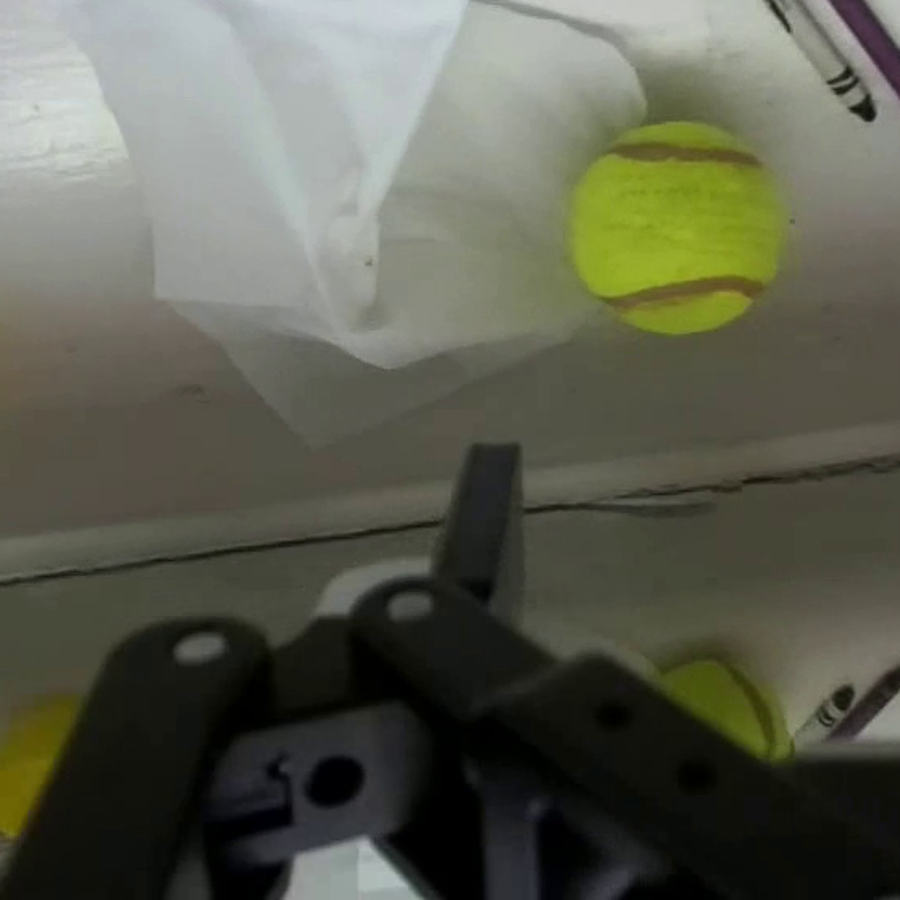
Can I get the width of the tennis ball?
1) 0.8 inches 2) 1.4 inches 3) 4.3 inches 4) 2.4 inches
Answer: 4)
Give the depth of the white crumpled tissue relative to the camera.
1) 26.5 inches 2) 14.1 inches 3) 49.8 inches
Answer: 2)
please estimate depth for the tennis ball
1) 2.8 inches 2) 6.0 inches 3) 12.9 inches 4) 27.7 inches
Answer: 3)
